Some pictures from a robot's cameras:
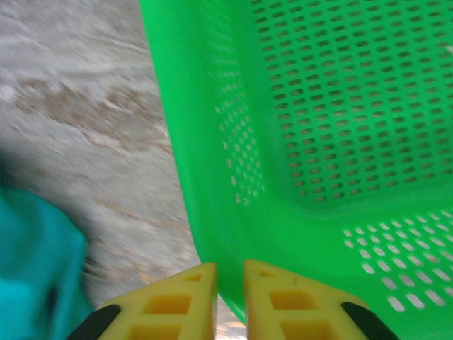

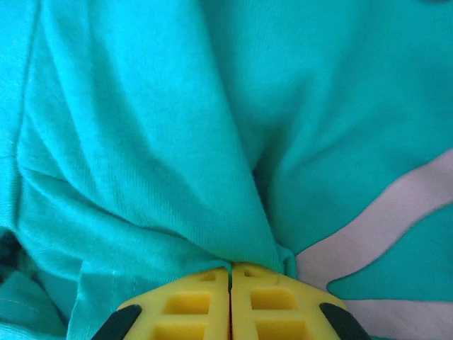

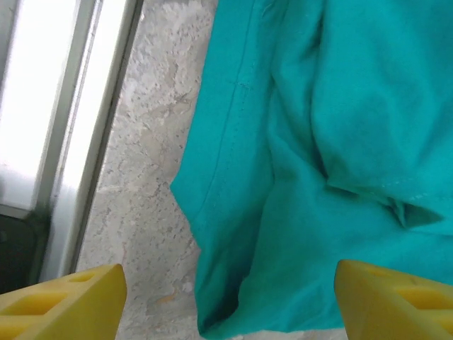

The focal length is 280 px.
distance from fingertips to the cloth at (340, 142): 0.07 m
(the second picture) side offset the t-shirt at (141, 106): 0.03 m to the left
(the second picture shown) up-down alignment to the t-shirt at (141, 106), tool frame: 0.05 m up
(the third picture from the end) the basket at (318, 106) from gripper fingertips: 0.13 m
